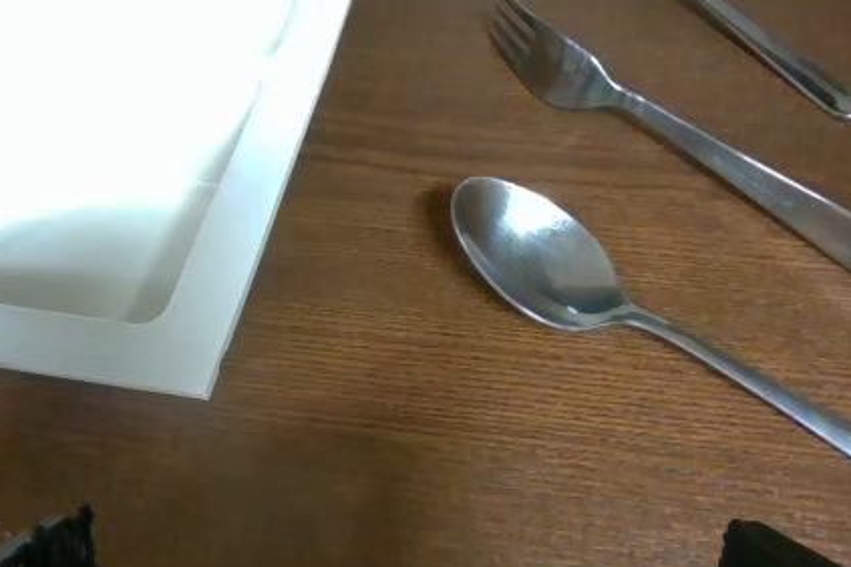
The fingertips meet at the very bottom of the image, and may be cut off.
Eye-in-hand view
I need the approach-axis distance from the fingertips to the metal spoon located at 793,65. Answer: 22.4 cm.
I need the approach-axis distance from the fingertips to the fork located at 552,63. Answer: 21.3 cm.
In the image from the wrist camera, what shift lines the gripper up on the fork located at 552,63? Answer: 6.1 cm right / 5.3 cm up.
